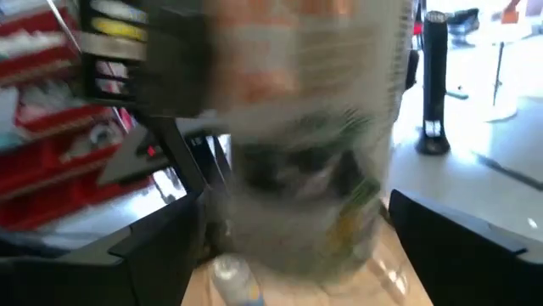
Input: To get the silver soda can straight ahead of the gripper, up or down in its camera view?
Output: Down.
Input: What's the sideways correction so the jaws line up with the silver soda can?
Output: 3.1 inches to the left.
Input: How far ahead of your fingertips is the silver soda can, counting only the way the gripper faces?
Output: ~10.0 inches.
